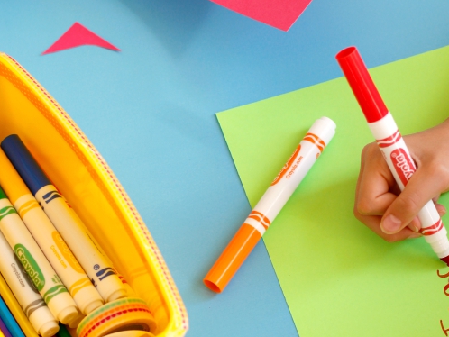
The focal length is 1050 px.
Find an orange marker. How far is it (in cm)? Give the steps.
Position in the image: (270, 203)
Endpoints: (210, 289), (331, 120)
Apparent span = √((331 - 210)² + (289 - 120)²) = 208 px
True span ≈ 13.5 cm
Depth = focal length · true span / apparent span = 1050 · 13.5 / 208 = 68.1 cm
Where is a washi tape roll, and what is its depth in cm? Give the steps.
Position in the image: (115, 320)
Endpoints: (77, 330), (150, 311)
Apparent span = √((150 - 77)² + (330 - 311)²) = 75 px
True span ≈ 4.3 cm
Depth = focal length · true span / apparent span = 1050 · 4.3 / 75 = 60.2 cm
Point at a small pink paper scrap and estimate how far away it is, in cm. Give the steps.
Position in the image: (78, 40)
Endpoints: (42, 52), (119, 49)
Apparent span = √((119 - 42)² + (52 - 49)²) = 77 px
True span ≈ 5.5 cm
Depth = focal length · true span / apparent span = 1050 · 5.5 / 77 = 75.0 cm
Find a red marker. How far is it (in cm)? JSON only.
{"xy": [392, 145], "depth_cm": 61.9}
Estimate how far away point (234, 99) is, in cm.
72.9
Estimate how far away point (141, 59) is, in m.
0.743
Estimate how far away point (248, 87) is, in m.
0.733
